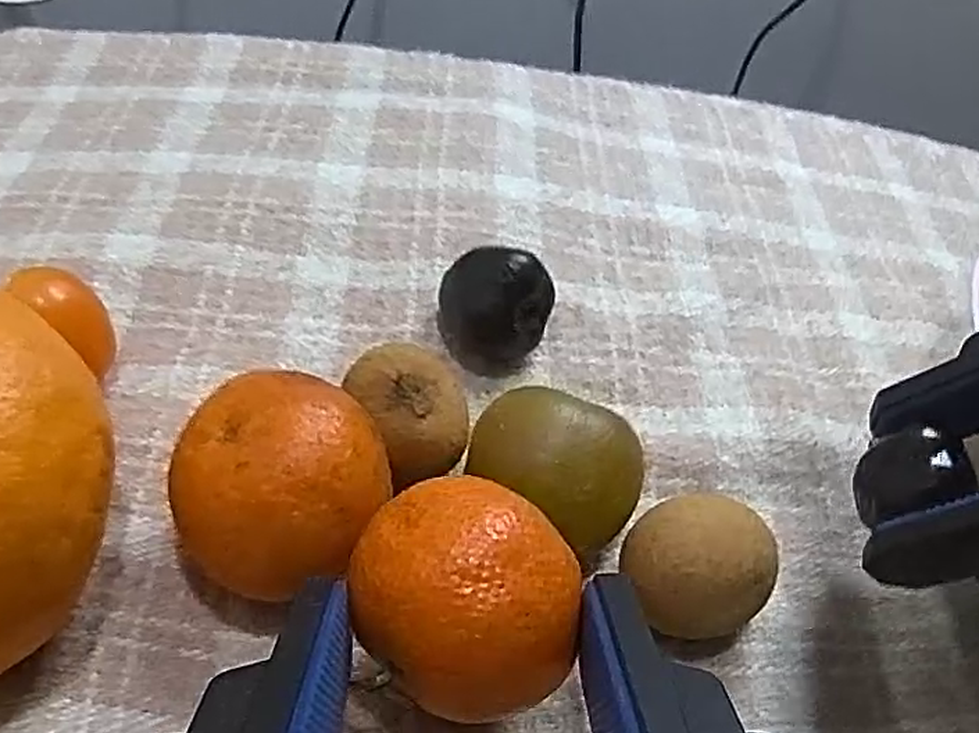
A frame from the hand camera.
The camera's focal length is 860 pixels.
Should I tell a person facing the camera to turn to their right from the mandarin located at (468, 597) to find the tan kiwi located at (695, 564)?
no
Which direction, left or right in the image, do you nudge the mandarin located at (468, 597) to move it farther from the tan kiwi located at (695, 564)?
left
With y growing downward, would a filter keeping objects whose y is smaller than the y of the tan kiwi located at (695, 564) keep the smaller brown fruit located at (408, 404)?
yes
